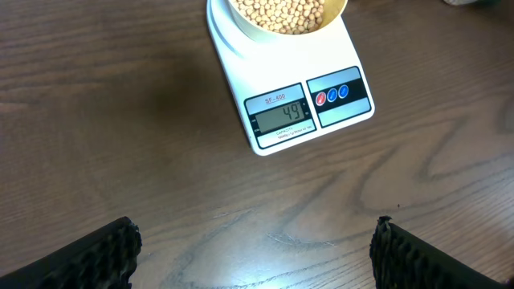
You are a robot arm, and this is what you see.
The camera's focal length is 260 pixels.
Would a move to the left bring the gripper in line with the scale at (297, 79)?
Nope.

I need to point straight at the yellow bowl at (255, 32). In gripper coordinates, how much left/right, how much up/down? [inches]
Left: 0.1 in and up: 2.4 in.

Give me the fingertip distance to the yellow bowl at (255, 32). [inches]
Approximately 7.6 in.

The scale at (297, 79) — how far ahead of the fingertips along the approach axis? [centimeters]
Approximately 21.5 cm.

